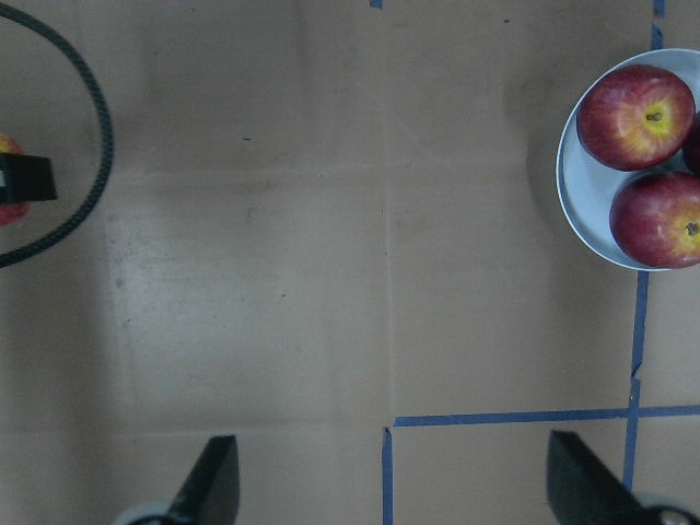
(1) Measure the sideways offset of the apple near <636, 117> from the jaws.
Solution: 19.2 centimeters right
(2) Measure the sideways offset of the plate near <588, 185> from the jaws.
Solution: 19.0 centimeters right
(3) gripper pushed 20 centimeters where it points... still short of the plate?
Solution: Yes
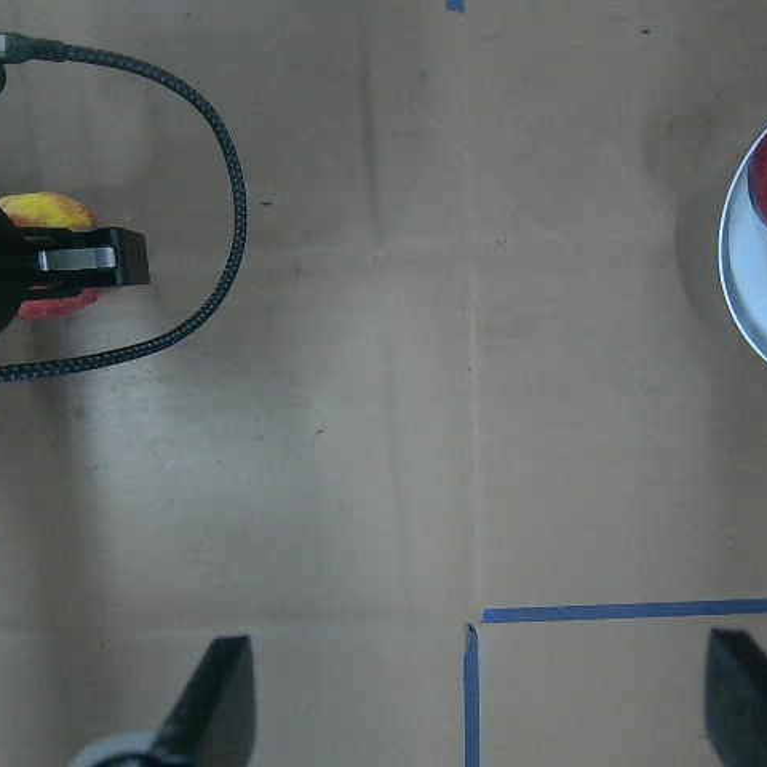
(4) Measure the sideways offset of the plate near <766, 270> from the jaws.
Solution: 19.1 centimeters right
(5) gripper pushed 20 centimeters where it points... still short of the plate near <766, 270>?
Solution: Yes
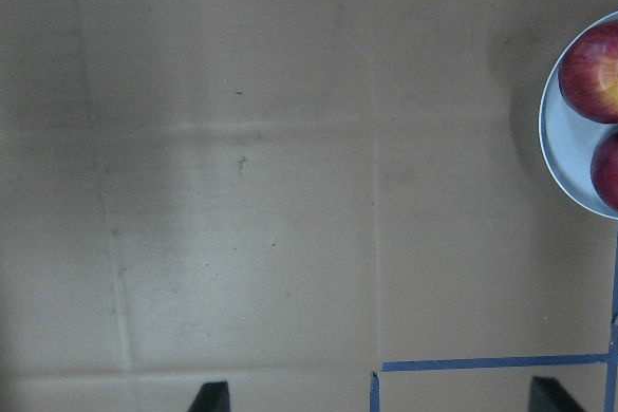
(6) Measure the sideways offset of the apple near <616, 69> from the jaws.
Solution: 19.2 centimeters right
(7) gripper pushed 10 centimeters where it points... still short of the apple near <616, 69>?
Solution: Yes
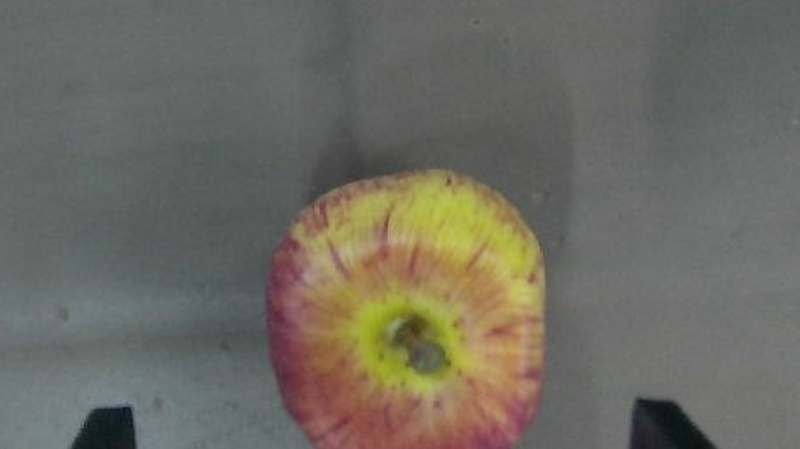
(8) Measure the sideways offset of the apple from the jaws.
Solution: 0.6 centimeters right
